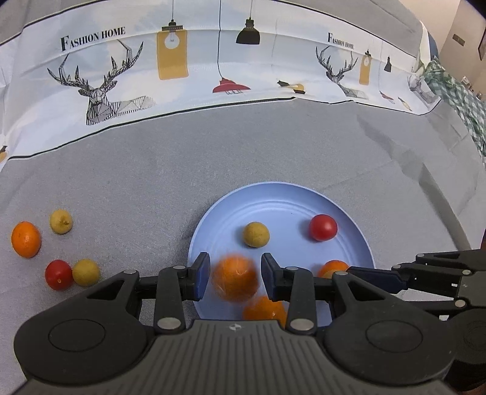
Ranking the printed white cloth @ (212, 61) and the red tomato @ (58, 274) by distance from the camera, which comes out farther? The printed white cloth.
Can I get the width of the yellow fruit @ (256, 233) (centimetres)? 2.7 cm.
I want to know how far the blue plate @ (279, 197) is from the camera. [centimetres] 26.0 cm.
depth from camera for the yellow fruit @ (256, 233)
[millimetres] 220 mm.
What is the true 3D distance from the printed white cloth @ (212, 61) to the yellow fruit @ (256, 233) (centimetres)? 39.3 cm.
